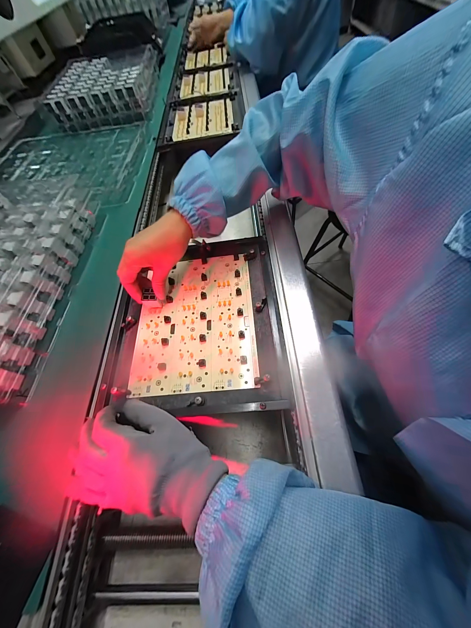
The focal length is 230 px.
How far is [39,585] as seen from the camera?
0.668 ft

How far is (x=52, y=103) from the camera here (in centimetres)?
61.9

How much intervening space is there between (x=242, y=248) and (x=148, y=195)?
28.1 centimetres

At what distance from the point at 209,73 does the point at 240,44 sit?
6.92 inches

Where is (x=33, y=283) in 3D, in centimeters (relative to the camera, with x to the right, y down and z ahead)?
(-29.6, -4.5, 33.3)

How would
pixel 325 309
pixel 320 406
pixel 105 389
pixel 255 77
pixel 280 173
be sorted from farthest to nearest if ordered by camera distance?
pixel 325 309
pixel 255 77
pixel 280 173
pixel 105 389
pixel 320 406

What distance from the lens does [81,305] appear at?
0.374 m

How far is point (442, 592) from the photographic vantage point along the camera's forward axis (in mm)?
156

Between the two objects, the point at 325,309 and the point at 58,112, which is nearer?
the point at 58,112

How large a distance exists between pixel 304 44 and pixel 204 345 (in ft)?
3.662

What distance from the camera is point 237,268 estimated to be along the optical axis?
366 mm

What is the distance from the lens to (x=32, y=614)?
195 mm

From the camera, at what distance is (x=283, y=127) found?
0.266 meters

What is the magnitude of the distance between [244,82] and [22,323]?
0.905 meters

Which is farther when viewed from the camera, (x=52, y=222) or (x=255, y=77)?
(x=255, y=77)

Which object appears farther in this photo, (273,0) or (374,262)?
(273,0)

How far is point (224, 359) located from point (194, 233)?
16.6 centimetres

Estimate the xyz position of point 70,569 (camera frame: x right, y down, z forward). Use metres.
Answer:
(-0.160, 0.248, 0.220)

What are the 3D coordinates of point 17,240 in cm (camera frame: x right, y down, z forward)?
(-35.0, -11.8, 36.4)

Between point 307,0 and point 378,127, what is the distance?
94.3 cm

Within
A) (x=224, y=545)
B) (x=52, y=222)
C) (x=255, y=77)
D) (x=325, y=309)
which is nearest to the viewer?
(x=224, y=545)

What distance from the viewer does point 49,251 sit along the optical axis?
35.7 cm

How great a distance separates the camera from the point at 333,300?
1.094m
